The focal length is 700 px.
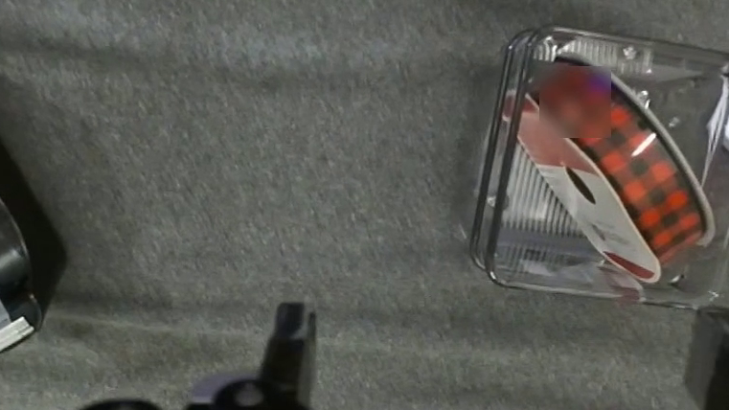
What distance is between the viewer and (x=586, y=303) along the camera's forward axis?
0.393 meters

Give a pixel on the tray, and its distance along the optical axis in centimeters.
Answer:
(532, 219), 29.8 centimeters

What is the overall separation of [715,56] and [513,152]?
84 millimetres

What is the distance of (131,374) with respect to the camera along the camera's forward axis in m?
0.372

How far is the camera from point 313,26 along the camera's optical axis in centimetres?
35.2

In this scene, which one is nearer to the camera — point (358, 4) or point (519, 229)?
point (519, 229)

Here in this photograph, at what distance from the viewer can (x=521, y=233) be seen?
0.298 metres

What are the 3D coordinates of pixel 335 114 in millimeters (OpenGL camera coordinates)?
(-14, 45, -360)

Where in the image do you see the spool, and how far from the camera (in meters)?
(642,181), 0.251 meters

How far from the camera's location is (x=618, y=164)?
0.825 ft

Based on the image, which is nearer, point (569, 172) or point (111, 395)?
point (569, 172)

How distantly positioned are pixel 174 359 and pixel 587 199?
229 millimetres

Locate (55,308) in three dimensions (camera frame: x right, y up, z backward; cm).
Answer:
(-15.9, -5.4, -36.3)

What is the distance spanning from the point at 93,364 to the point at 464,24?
10.26 inches

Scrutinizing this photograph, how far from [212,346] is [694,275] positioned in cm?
23.9

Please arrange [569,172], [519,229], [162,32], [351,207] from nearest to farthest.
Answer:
[569,172] → [519,229] → [162,32] → [351,207]

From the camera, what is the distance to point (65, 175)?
13.87 inches

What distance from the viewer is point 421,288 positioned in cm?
37.9

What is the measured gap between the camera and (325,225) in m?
0.369
